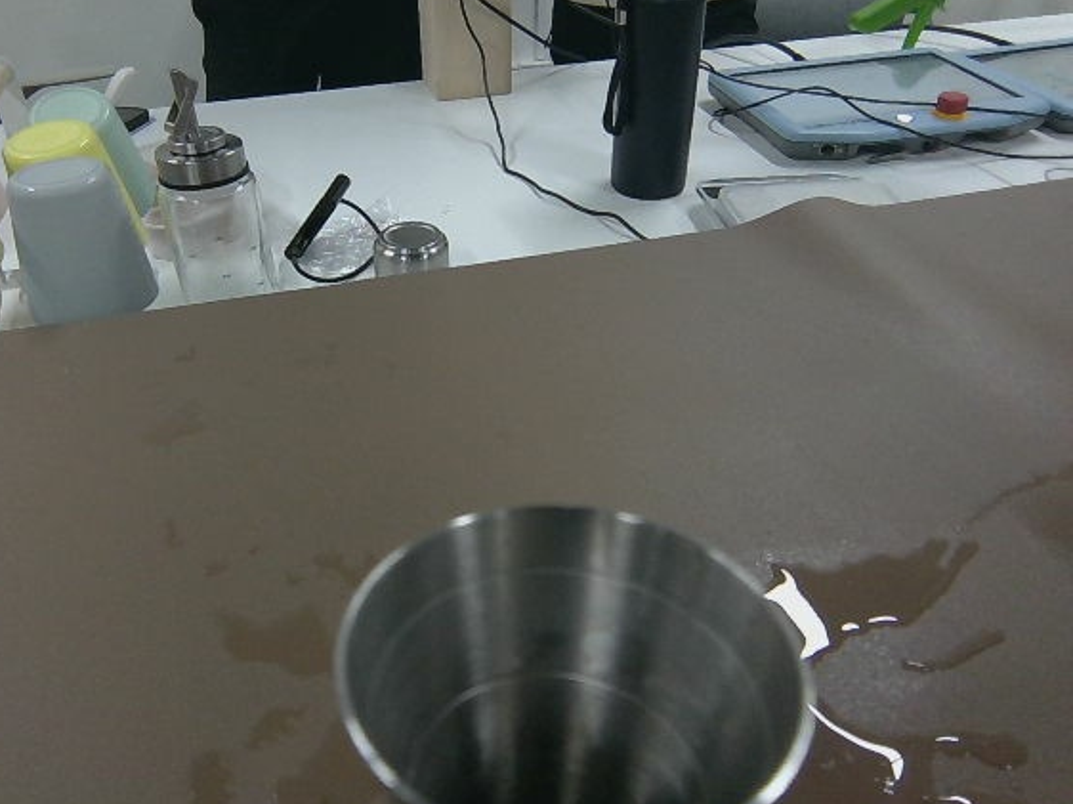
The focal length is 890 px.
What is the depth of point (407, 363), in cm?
43.5
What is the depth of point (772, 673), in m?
0.165
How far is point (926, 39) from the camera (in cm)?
118.1
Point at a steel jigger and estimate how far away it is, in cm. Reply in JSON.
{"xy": [573, 673], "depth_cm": 20.6}
